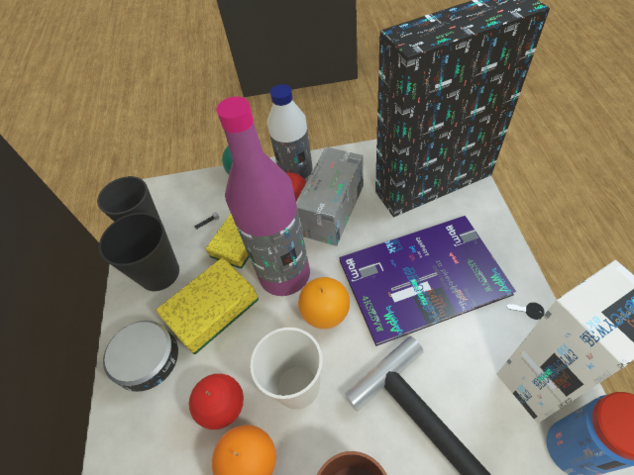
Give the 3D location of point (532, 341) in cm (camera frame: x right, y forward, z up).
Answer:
(21.5, 42.5, -10.4)

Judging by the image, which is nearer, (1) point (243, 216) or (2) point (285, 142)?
(1) point (243, 216)

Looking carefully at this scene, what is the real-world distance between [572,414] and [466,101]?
0.38 m

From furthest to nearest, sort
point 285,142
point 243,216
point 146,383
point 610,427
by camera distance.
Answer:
1. point 285,142
2. point 146,383
3. point 243,216
4. point 610,427

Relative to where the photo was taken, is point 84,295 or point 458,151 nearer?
point 458,151

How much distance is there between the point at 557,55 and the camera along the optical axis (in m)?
2.19

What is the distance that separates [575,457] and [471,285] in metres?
0.23

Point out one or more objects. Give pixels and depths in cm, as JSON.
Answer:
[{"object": "cup", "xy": [288, 367], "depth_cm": 55.6}, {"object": "can", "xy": [141, 355], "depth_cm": 55.6}, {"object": "key", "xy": [530, 310], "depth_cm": 57.2}, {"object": "jar", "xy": [606, 435], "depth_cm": 36.6}]

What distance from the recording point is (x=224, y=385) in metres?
0.51

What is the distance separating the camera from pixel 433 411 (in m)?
0.52

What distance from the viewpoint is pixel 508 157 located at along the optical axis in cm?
183.2

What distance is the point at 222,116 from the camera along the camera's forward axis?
392 mm

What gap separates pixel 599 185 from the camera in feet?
5.60

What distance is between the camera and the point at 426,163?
611mm

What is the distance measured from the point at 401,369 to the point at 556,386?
0.17 meters

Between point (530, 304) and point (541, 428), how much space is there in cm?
15.8

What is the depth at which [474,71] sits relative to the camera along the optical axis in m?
0.51

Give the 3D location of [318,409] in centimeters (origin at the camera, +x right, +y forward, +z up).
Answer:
(0.2, 53.2, -20.9)
